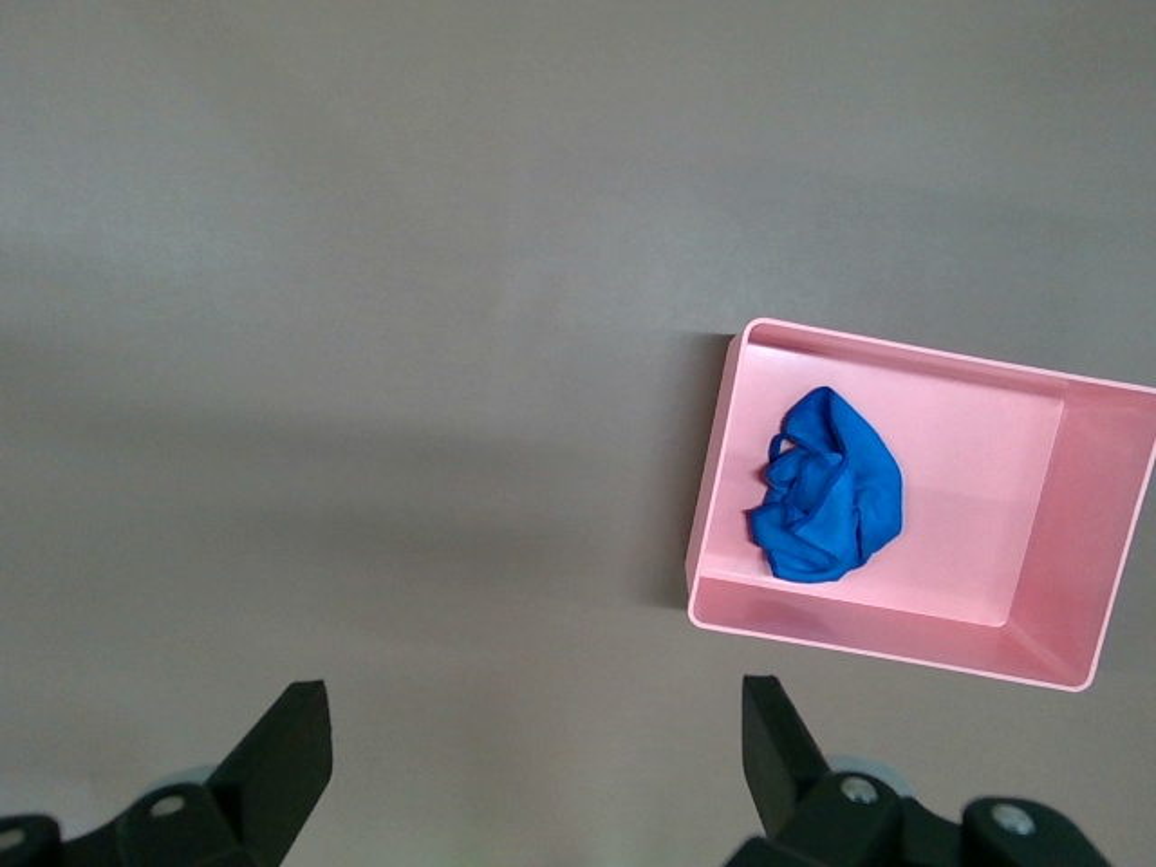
Q1. Express, in the camera's frame, the shift needed to bring the pink bin at (x=1025, y=461) to the location of the cloth at (x=828, y=513): left/right, up/down, forward/back. Give it in inches. Use signs: + is right and down and forward.
A1. [-7.6, 1.7, -1.6]

Q2. Would a finger opening of 4 in be too small for the cloth at (x=828, y=513)?
A2. Yep

